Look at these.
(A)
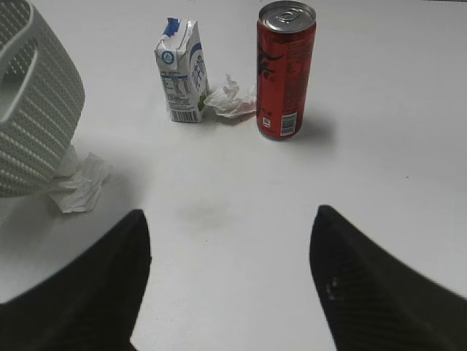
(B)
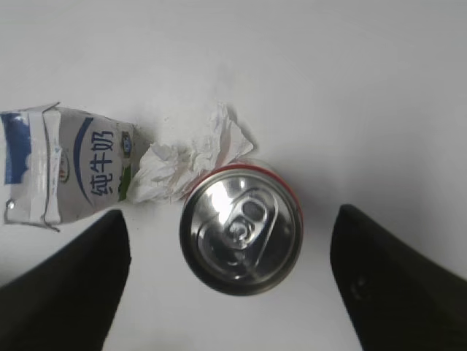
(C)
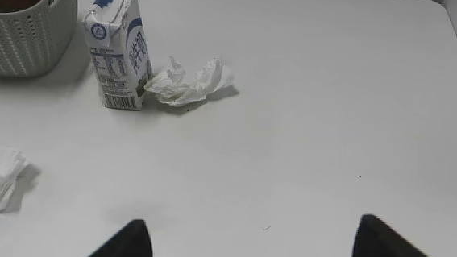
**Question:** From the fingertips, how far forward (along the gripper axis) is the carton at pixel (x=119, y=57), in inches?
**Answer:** 11.5

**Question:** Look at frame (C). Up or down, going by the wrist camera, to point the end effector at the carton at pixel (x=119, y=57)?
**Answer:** up

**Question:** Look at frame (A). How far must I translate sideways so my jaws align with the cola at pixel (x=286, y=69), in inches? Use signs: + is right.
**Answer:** +2.3

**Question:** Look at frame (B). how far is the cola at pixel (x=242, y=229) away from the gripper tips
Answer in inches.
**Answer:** 1.3

